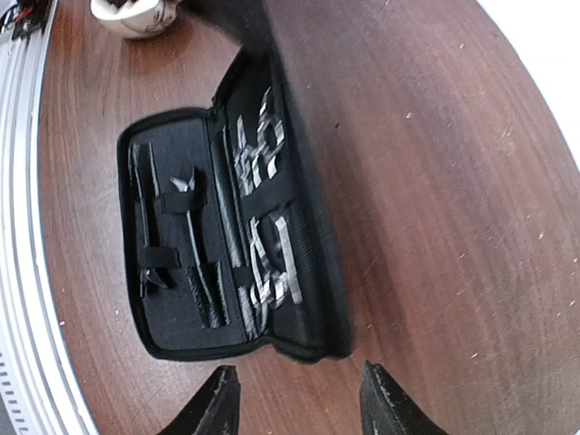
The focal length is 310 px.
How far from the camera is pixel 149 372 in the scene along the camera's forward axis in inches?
8.98

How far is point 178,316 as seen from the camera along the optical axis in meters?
0.236

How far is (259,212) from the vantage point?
209 mm

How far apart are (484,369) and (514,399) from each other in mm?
74

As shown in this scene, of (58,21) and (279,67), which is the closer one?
(279,67)

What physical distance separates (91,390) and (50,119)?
30.2 cm

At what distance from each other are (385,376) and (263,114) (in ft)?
0.532

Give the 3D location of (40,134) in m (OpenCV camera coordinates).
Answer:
(-0.298, -0.095, 0.266)

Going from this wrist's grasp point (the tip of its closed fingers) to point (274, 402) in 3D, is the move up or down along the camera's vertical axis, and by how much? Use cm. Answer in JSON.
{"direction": "down", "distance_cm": 10.8}

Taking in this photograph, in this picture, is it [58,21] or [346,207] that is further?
[58,21]

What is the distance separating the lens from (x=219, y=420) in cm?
7.1

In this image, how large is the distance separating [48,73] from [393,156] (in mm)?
443

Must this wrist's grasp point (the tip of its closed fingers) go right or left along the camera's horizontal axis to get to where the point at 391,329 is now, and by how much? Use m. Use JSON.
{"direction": "right", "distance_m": 0.087}

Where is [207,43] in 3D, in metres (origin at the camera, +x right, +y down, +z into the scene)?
(-0.101, -0.200, 0.308)

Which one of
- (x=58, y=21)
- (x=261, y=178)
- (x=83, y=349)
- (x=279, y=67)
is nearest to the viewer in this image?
(x=279, y=67)

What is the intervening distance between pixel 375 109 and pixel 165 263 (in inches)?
10.07

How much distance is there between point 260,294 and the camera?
221 mm

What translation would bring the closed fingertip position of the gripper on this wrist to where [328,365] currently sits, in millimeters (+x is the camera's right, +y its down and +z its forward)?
(28, 76, 153)

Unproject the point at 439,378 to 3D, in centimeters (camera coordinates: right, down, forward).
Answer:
(14.1, 15.9, 24.9)

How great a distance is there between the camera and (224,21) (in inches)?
5.60

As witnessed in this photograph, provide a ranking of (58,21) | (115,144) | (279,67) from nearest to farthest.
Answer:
(279,67)
(115,144)
(58,21)

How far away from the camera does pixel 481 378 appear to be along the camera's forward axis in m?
0.251

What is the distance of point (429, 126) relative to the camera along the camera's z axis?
12.13 inches

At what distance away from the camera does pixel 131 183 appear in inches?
10.16

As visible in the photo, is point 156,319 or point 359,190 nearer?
point 156,319

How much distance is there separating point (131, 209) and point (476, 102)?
409mm

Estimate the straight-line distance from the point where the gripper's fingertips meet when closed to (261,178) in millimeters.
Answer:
137
